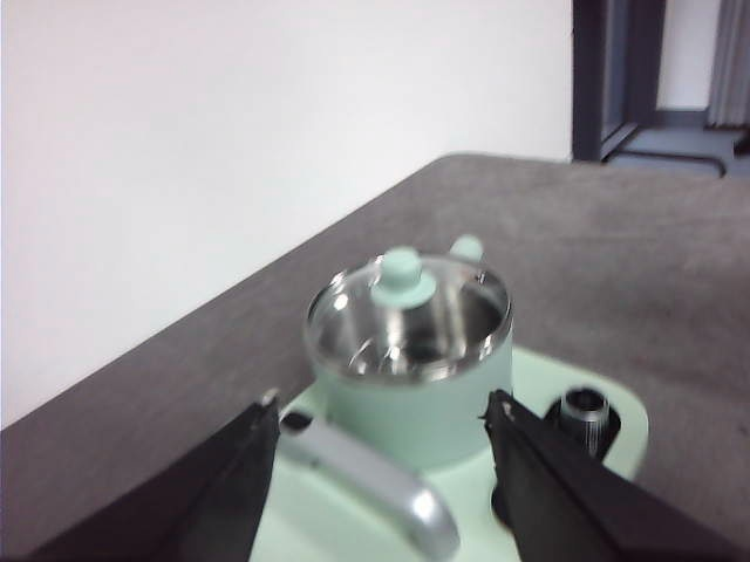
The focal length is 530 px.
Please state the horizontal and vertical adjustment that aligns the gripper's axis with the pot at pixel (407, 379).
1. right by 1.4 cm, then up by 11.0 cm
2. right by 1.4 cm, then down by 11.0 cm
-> 2.
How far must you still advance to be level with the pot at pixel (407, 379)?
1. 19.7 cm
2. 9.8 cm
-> 1.
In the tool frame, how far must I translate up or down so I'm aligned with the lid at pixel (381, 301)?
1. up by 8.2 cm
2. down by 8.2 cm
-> 2.
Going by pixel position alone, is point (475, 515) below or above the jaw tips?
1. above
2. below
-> 2.
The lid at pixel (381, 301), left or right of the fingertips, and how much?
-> left by 0.3 cm
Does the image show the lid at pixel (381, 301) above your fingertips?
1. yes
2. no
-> 1.
